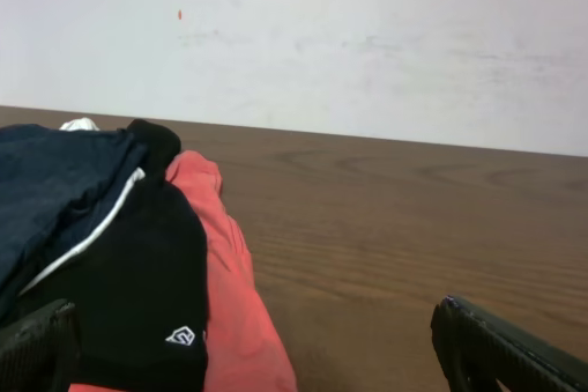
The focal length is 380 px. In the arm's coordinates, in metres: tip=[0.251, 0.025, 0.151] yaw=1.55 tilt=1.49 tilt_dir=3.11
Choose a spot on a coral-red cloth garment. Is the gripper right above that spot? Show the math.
Coral-red cloth garment: pixel (248, 367)
Where the gripper would land: below the image
Offset right in the image ~ 0.005 m
Offset up in the image ~ 0.085 m
Image right, in the arm's axes = (cos(yaw), sin(yaw)) = (cos(1.55), sin(1.55)) = (0.021, 1.000)
Image up, in the arm's axes = (-sin(yaw), cos(yaw)) = (-1.000, 0.021)
Move = offset right * image right + offset up * image up = 0.005 * (0.021, 1.000) + 0.085 * (-1.000, 0.021) = (-0.085, 0.007) m
Target = tip + move = (0.251, 0.025) + (-0.085, 0.007) = (0.166, 0.032) m
Distance to move = sqrt((-0.085)**2 + 0.007**2) = 0.085 m
Lined up (within 0.02 m)? 0.085 >= 0.02, so no
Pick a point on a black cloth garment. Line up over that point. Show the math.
Black cloth garment: pixel (133, 282)
Where the gripper would land: below the image
Offset right in the image ~ -0.087 m
Offset up in the image ~ 0.149 m
Image right, in the arm's axes = (cos(yaw), sin(yaw)) = (cos(1.55), sin(1.55)) = (0.021, 1.000)
Image up, in the arm's axes = (-sin(yaw), cos(yaw)) = (-1.000, 0.021)
Move = offset right * image right + offset up * image up = -0.087 * (0.021, 1.000) + 0.149 * (-1.000, 0.021) = (-0.151, -0.084) m
Target = tip + move = (0.251, 0.025) + (-0.151, -0.084) = (0.100, -0.059) m
Distance to move = sqrt((-0.151)**2 + (-0.084)**2) = 0.173 m
Already lined up (within 0.02 m)? 0.173 >= 0.02, so no
